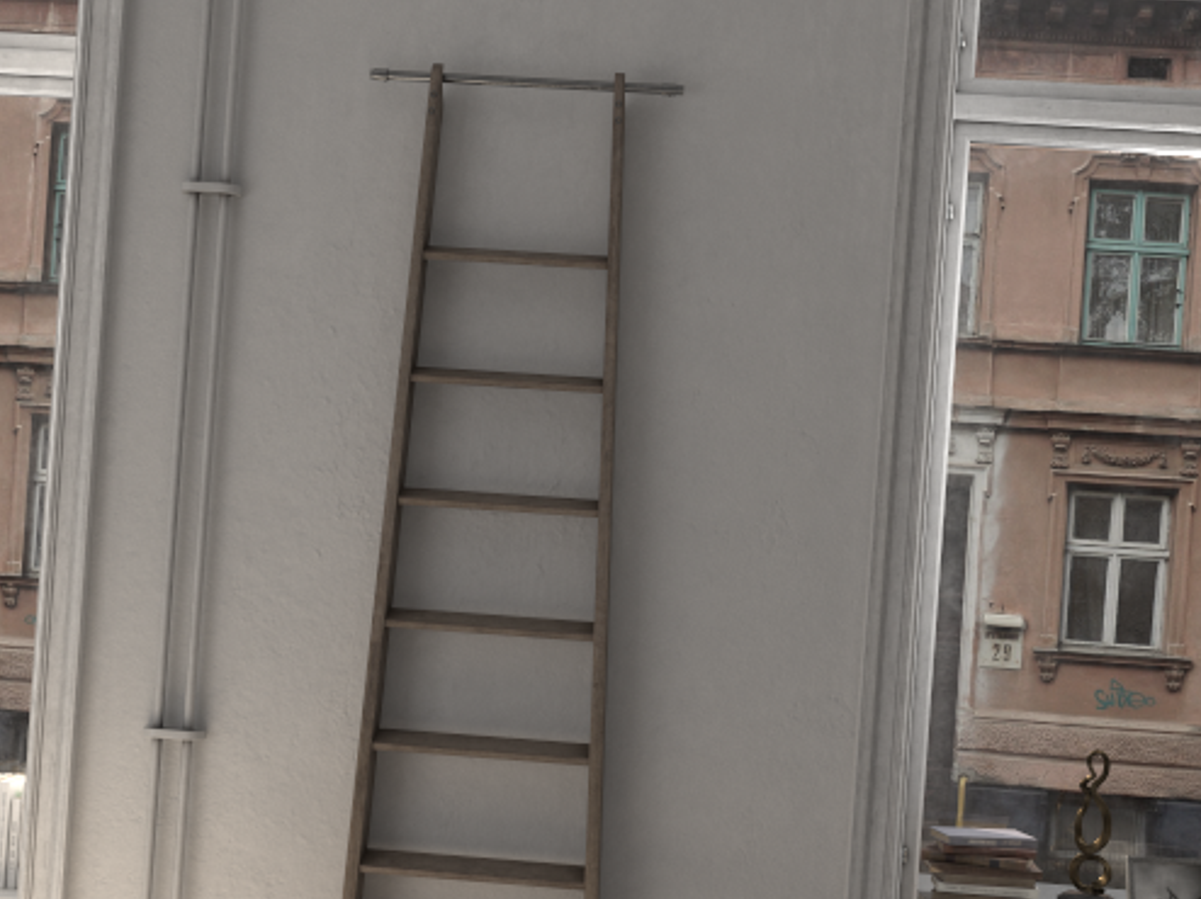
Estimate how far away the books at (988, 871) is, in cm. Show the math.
Edges: (922, 868), (1041, 874)
Actual size: about 26.6 cm
Size in the image = sqrt((1041 - 922)^2 + (874 - 868)^2) = 119 px
Focal length: about 2160 px
Distance = focal length * actual size / size in the image = 2160 * 26.6 / 119 = 482.8 cm
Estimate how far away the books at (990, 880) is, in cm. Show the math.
Edges: (930, 874), (1038, 882)
Actual size: about 24.0 cm
Size in the image = sqrt((1038 - 930)^2 + (882 - 874)^2) = 108 px
Distance = focal length * actual size / size in the image = 2160 * 24.0 / 108 = 480.0 cm
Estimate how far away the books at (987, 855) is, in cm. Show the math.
Edges: (922, 848), (1034, 857)
Actual size: about 25.1 cm
Size in the image = sqrt((1034 - 922)^2 + (857 - 848)^2) = 112 px
Distance = focal length * actual size / size in the image = 2160 * 25.1 / 112 = 484.1 cm
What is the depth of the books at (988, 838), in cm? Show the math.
Edges: (925, 835), (1037, 842)
Actual size: about 25.0 cm
Size in the image = sqrt((1037 - 925)^2 + (842 - 835)^2) = 112 px
Distance = focal length * actual size / size in the image = 2160 * 25.0 / 112 = 482.1 cm
